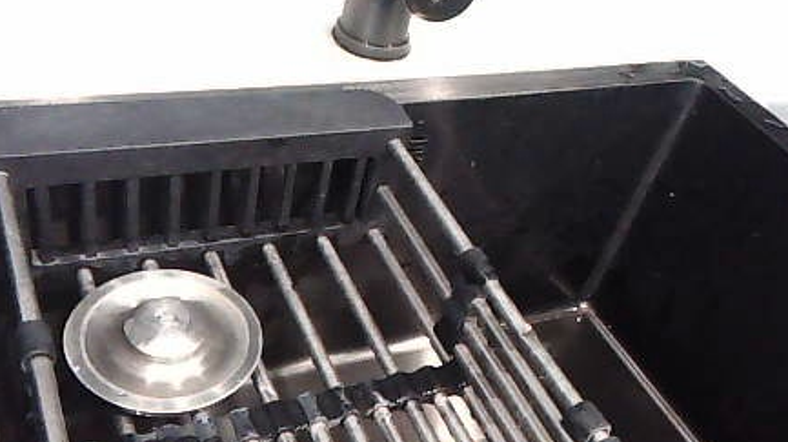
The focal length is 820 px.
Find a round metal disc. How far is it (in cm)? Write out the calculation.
Position in the image: (164, 339)
Edges: (64, 341), (261, 341)
Span in pixels = 261 - 64 = 197 px
Actual span ~ 8.5 cm
Depth = focal length * actual span / span in pixels = 820 * 8.5 / 197 = 35.4 cm
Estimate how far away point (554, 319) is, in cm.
65.4
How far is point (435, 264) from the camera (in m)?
0.418
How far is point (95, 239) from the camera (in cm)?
40.5
